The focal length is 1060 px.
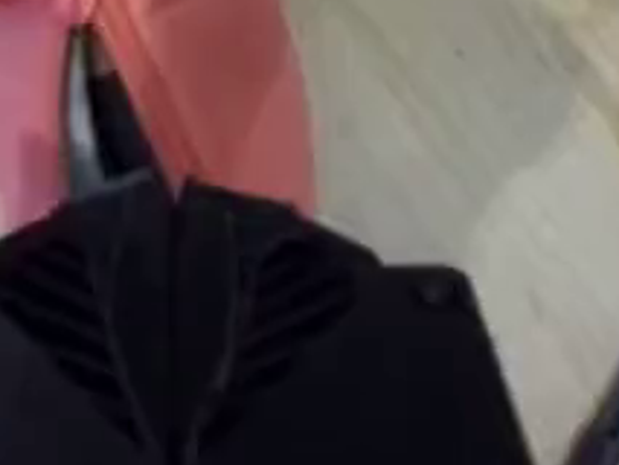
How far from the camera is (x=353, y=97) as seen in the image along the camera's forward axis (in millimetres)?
311

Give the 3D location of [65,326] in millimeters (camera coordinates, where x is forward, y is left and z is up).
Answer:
(161, 37, -14)

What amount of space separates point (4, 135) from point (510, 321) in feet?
0.616

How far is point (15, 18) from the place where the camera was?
21.3cm

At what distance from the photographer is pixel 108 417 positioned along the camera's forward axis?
0.484ft

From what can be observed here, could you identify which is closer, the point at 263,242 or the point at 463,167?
the point at 263,242

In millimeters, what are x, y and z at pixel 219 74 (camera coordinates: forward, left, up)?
(213, 18, 32)

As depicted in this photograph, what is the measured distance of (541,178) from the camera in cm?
32.7

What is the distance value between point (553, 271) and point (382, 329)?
184 mm

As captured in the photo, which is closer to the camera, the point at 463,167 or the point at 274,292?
the point at 274,292

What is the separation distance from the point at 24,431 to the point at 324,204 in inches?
7.45

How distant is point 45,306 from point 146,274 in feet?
0.057

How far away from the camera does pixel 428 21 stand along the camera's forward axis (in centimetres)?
30.5

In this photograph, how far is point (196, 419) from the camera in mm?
153

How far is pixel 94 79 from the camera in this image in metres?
0.209

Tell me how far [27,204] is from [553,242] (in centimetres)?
18.0

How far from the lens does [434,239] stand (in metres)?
0.331

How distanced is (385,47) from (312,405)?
17.1 centimetres

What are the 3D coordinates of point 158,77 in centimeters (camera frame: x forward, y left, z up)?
(21.0, 3.0, 3.1)

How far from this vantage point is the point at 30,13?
21.1 centimetres
